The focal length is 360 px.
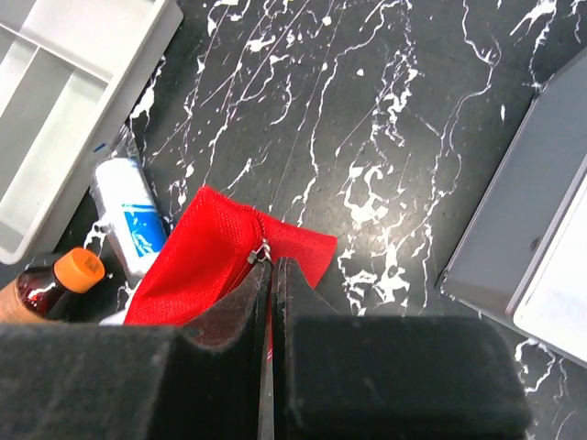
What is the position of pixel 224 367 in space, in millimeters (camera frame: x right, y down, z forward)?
(-9, 19, 48)

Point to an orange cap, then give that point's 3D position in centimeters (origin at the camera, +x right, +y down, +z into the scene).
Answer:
[82, 269], at (-14.5, 3.2, 24.5)

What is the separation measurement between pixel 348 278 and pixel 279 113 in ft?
0.429

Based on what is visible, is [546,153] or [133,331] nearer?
[133,331]

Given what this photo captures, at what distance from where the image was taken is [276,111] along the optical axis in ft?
0.882

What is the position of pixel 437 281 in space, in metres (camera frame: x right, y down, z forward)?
(0.096, 0.039, 0.241)

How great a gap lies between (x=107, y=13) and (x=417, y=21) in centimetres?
24.8

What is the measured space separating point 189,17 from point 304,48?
9.8 cm

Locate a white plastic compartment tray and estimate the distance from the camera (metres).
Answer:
[72, 82], 0.292 metres

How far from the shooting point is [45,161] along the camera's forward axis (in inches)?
11.47

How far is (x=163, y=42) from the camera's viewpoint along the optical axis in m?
0.279

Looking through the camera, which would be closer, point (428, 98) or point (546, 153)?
point (546, 153)

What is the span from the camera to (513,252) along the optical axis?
154mm

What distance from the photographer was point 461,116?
25.0cm

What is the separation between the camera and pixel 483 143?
24.6 cm

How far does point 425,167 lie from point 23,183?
31.6 cm

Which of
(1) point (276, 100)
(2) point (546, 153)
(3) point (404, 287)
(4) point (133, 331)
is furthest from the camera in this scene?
(1) point (276, 100)

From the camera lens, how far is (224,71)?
0.909ft

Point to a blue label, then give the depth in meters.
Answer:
(128, 214), 0.246 meters

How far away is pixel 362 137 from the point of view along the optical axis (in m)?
0.258
